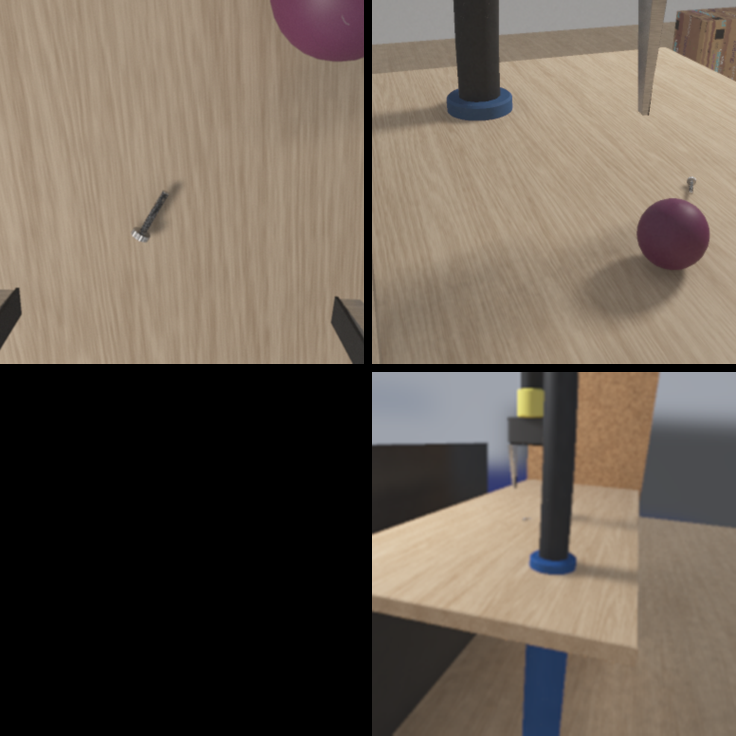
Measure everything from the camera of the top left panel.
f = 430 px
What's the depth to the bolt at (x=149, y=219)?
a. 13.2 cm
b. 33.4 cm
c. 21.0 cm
c.
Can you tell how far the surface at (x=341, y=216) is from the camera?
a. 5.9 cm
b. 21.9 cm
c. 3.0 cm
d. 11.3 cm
b.
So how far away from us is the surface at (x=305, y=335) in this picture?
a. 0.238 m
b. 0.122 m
a.
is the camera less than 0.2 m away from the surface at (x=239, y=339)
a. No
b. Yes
a.
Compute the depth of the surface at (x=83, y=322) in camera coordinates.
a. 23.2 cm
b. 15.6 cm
a.
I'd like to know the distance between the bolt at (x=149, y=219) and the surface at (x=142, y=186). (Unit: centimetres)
1.7 cm
